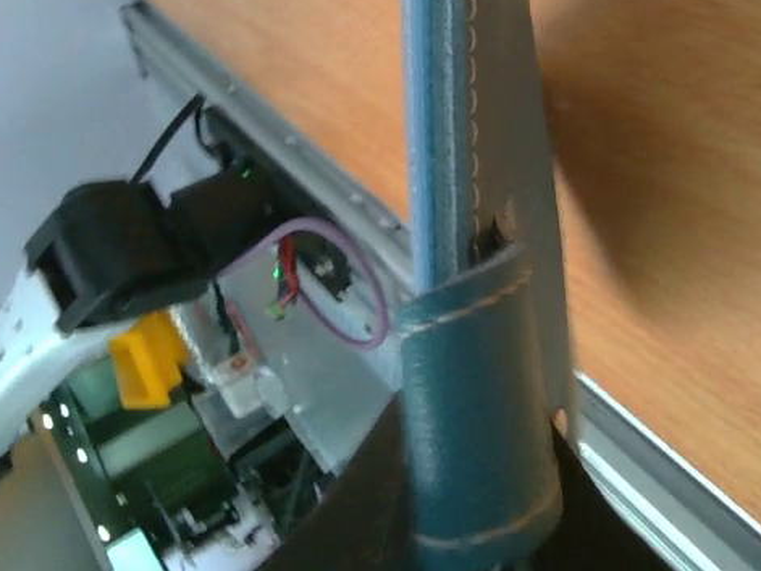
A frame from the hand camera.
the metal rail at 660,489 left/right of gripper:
right
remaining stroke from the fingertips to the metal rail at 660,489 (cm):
10.0
